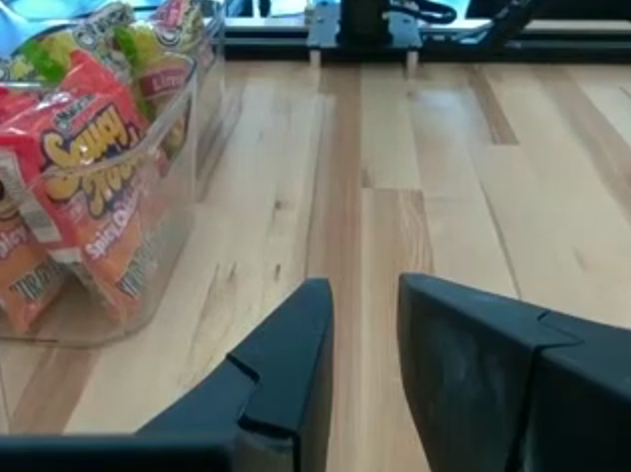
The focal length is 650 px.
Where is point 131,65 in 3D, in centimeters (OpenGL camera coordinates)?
(-12.8, 11.9, -43.9)

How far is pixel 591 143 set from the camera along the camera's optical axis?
0.548 m

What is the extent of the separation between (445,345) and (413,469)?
0.687 feet

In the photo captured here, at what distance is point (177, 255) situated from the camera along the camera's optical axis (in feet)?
1.340

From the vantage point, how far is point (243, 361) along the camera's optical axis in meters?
0.075

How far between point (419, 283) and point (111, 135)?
11.55 inches

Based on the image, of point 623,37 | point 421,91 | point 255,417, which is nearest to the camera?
point 255,417

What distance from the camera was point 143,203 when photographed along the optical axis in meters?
0.369

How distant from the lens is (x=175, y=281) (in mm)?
388

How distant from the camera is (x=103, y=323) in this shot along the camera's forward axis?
13.81 inches

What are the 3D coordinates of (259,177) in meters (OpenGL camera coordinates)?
(-0.044, 0.046, -0.499)

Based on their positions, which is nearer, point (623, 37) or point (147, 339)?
point (147, 339)

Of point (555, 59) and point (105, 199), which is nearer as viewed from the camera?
point (105, 199)

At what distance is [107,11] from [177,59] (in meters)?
0.086

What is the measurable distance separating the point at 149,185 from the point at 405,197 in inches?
7.28

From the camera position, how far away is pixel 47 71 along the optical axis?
0.448 metres

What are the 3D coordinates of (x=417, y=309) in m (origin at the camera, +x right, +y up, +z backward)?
(0.015, -0.010, -0.094)

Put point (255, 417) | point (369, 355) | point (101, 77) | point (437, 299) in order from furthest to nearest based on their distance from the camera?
point (101, 77)
point (369, 355)
point (437, 299)
point (255, 417)

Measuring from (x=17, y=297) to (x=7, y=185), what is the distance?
0.220ft

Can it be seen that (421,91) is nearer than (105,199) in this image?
No

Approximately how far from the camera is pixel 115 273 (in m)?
0.341

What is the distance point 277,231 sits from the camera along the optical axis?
0.433 m

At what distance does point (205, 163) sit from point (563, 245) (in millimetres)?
276
